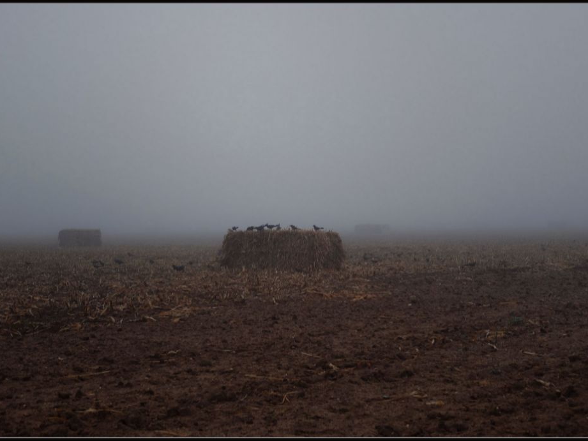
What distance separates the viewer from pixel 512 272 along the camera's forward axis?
48.9 ft

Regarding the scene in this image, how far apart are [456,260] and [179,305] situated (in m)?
13.0

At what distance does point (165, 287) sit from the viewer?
11870 mm

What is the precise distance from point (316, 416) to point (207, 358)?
237cm

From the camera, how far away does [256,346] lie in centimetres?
702

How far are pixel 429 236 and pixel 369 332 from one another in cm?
4836

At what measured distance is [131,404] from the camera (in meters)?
4.72

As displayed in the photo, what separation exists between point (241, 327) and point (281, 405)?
11.5 ft

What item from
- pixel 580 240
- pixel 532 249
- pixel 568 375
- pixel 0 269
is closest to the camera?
pixel 568 375

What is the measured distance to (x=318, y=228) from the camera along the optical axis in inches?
663

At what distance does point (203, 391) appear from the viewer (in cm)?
511

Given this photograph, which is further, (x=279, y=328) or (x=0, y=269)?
(x=0, y=269)

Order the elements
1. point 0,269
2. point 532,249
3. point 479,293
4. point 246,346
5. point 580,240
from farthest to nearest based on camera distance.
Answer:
1. point 580,240
2. point 532,249
3. point 0,269
4. point 479,293
5. point 246,346

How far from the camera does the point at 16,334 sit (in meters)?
7.43

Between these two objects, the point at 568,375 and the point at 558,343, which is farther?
the point at 558,343

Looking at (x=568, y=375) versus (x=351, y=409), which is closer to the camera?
(x=351, y=409)

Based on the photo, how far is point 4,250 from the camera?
25219mm

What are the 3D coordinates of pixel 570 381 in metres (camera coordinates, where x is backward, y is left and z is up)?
(-5.40, -3.26, -1.90)

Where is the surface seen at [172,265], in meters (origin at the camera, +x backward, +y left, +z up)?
(-16.49, 4.47, -1.67)

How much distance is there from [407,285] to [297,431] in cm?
932

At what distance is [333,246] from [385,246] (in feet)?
51.7

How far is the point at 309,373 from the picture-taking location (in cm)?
580

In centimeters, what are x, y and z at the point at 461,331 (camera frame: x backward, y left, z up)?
(-805, -297, -197)
